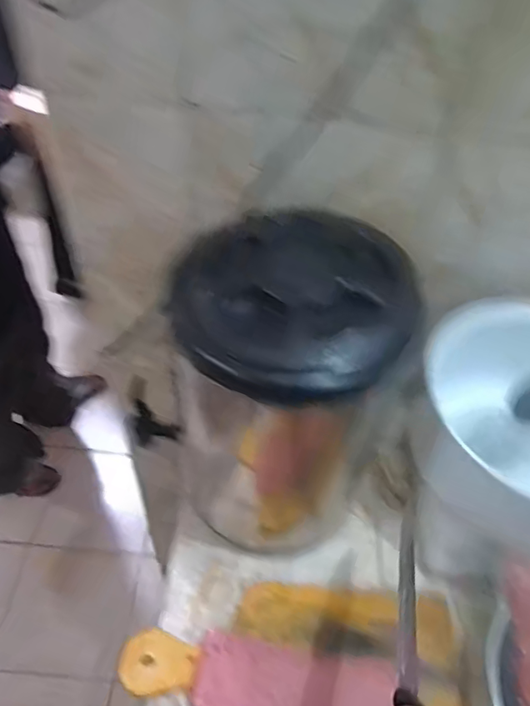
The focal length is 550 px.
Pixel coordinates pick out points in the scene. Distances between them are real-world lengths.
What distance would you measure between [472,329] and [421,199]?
6.55 inches

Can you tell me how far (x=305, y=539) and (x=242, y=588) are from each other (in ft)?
0.300

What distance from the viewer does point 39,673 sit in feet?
4.318

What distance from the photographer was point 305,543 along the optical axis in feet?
2.124

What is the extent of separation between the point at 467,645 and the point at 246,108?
60.4 centimetres

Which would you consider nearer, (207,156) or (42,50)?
(42,50)

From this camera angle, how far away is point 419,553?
2.089ft

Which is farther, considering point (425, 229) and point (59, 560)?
point (59, 560)

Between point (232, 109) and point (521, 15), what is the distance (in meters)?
0.254

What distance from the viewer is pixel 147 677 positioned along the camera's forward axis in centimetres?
53.5

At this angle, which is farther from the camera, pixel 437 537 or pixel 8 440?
pixel 8 440

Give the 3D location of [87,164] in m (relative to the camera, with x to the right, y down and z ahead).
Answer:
(-0.174, -0.185, 0.558)

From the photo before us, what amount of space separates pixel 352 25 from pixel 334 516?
49.5cm

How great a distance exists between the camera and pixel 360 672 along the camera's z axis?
548 millimetres

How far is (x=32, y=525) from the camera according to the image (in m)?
1.540

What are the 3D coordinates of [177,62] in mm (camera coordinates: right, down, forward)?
(-76, -255, 499)

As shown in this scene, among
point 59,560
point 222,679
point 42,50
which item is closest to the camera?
point 42,50

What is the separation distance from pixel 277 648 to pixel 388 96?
54.6cm

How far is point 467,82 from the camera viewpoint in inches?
19.41

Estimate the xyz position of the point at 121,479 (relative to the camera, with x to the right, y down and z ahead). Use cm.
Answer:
(-42.7, 37.9, 163.7)

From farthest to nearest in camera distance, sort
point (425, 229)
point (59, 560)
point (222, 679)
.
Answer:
point (59, 560) → point (425, 229) → point (222, 679)

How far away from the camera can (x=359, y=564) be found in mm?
645

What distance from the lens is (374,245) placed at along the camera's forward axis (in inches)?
18.84
